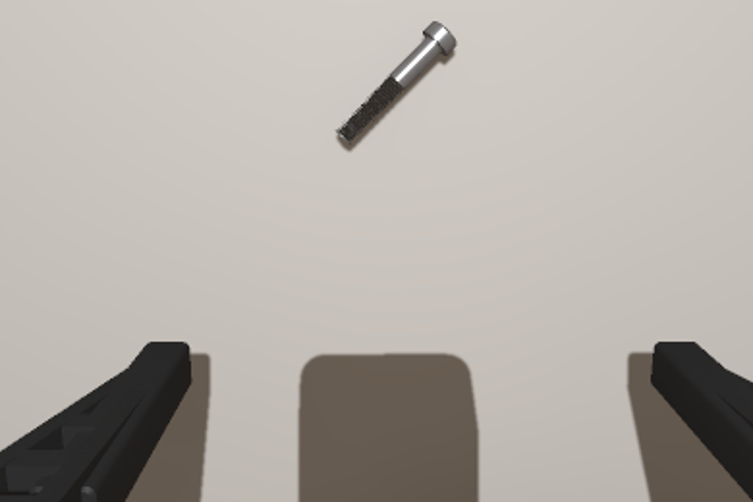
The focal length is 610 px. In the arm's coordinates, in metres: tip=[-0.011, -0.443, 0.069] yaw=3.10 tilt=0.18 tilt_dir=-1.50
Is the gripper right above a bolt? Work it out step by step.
Bolt: at (400, 78)
Where the gripper would land: (416, 339)
Offset right in the image ≈ -0.004 m
Offset up in the image ≈ 0.060 m
Image right, in the arm's axes = (cos(yaw), sin(yaw)) = (cos(3.10), sin(3.10)) = (-0.999, 0.042)
Image up, in the arm's axes = (-sin(yaw), cos(yaw)) = (-0.042, -0.999)
Move = offset right · image right + offset up · image up = -0.004 · (-0.999, 0.042) + 0.060 · (-0.042, -0.999) = (0.001, -0.060) m
New position = tip + move = (-0.011, -0.443) + (0.001, -0.060) = (-0.010, -0.503) m
Distance to move = √(0.001² + (-0.060)²) = 0.060 m
Lined up (within 0.02 m)? 0.060 ≥ 0.02, so no
